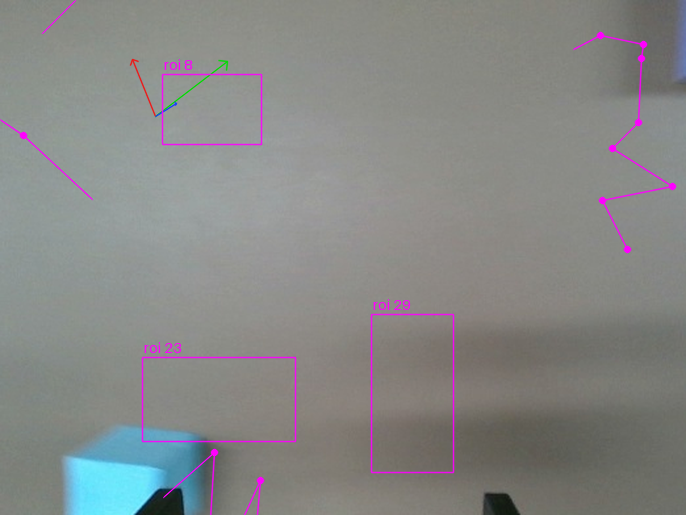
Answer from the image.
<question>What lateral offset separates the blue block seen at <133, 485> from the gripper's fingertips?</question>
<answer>Left by 0.138 metres</answer>
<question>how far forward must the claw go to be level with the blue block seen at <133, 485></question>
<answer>0.150 metres</answer>
